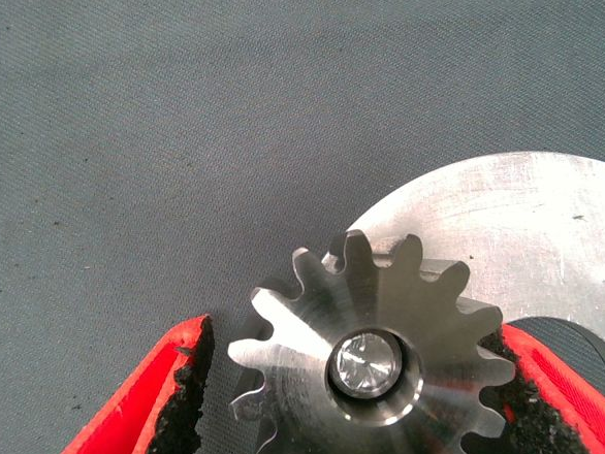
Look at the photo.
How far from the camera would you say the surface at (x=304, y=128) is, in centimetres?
Around 11.4 centimetres
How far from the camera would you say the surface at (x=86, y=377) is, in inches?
Around 4.2 inches
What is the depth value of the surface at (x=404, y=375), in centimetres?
Around 7.0 centimetres
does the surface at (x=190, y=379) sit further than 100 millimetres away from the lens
No
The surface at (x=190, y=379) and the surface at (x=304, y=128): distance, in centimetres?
Around 7.1 centimetres
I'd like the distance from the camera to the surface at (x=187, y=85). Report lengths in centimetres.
Around 11.4 centimetres
